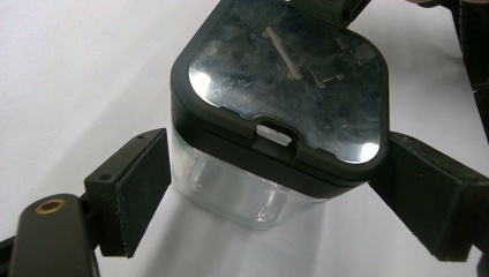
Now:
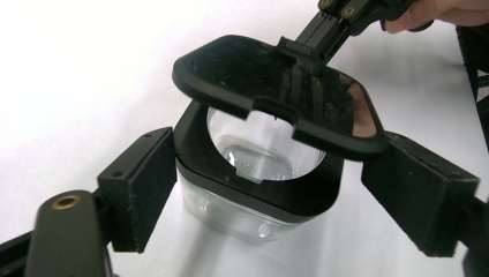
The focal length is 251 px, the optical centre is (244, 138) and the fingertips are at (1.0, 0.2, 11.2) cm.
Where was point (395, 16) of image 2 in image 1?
out of view
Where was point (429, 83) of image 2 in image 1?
[430, 75]
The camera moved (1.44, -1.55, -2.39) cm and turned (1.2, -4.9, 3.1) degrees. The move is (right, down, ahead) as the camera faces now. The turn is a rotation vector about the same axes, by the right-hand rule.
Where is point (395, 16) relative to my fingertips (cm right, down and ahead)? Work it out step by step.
Match in image 1: out of view, so can't triangulate
Depth by eye ≈ 16.6 cm
Right of the camera ≈ 10.1 cm
Down from the camera ≈ -8.2 cm
From the fingertips = (right, down, depth) - fingertips = (10.1, -8.2, 16.6) - (1.0, 0.2, 11.2) = (9.1, -8.4, 5.4) cm
Would closing now pinch that exact spot? no
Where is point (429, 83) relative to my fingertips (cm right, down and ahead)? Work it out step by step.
Match in image 1: (430, 75)
Lens distortion: small
With the camera's turn undone = (430, 75) rotated by (-1.2, 4.9, -3.1) degrees = (460, 65)
Parallax in x = 460 - 429 = 31 px
Pixels from centre = 460 - 244 = 216 px
Depth = (focal length × move right - pixels from centre × move ahead) / parallax = (251 × 1.44 - 216 × (-2.39)) / 31 = (361.44 - (-516.24)) / 31 = 877.68 / 31 = 28.3 cm
Right of the camera ≈ 21.1 cm
Down from the camera ≈ -6.3 cm
From the fingertips = (right, down, depth) - fingertips = (21.1, -6.3, 28.3) - (1.0, 0.2, 11.2) = (20.1, -6.5, 17.1) cm
Would closing now pinch that exact spot? no
